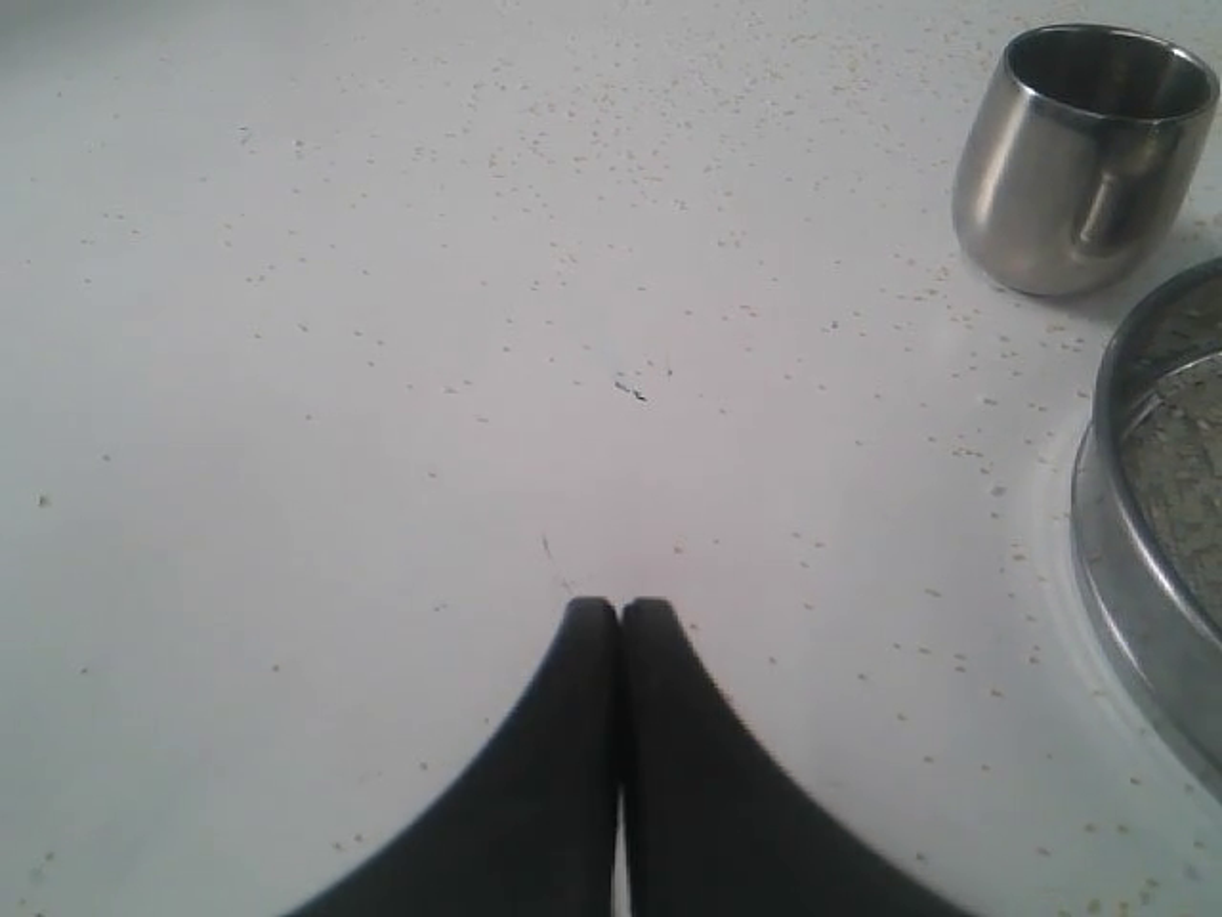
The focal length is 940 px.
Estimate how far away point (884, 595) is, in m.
0.269
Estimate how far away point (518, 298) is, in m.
0.366
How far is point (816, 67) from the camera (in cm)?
48.1
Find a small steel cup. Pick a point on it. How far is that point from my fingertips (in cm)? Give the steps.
Where the fingertips would meet: pixel (621, 666), depth ≈ 12.0 cm
Small steel cup: pixel (1089, 134), depth ≈ 30.0 cm
Forward = object depth − fingertip depth = 30.0 − 12.0 = 18.0 cm
Right of the fingertips ≈ 15.0 cm
Down from the fingertips ≈ -12.1 cm
Straight-line distance = √(forward² + right² + down²) = √(18.0² + 15.0² + (-12.1)²) = 26.4 cm
